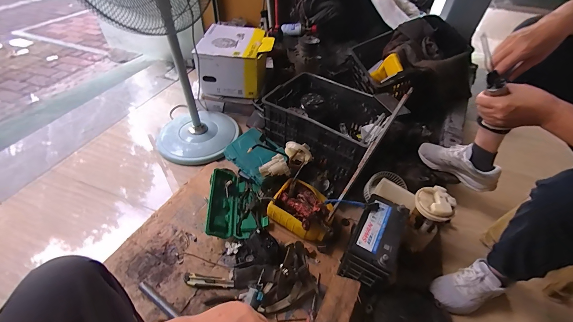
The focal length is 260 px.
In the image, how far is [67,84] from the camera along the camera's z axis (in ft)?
6.23

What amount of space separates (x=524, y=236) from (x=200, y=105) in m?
1.41

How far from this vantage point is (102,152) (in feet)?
4.20

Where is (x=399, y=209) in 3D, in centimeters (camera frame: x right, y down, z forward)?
(35.0, 14.9, 79.3)

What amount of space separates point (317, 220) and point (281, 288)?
0.24 meters

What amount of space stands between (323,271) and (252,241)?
0.26 m

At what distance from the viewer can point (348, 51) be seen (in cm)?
170.1

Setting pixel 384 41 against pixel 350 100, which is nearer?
pixel 350 100

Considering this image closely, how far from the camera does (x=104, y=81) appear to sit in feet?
6.06

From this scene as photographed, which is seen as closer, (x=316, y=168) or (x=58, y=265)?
(x=58, y=265)

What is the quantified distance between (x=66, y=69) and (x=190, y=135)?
1612 mm

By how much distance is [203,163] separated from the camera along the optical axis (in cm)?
117.9

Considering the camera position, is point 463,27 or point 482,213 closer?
point 482,213

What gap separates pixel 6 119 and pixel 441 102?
2.51 m

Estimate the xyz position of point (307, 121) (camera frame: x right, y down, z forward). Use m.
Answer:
(0.082, -0.154, 0.989)

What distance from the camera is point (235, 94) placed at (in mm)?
1329

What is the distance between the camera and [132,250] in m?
0.87

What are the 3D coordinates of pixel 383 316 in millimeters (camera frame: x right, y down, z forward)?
(290, 463, 761)

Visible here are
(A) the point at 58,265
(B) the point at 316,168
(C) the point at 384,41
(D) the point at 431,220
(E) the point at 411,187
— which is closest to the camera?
(A) the point at 58,265

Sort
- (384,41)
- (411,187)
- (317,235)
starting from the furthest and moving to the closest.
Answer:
1. (384,41)
2. (411,187)
3. (317,235)

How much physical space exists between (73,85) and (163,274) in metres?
1.85

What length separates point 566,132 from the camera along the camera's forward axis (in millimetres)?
483

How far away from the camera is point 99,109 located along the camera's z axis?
1405mm
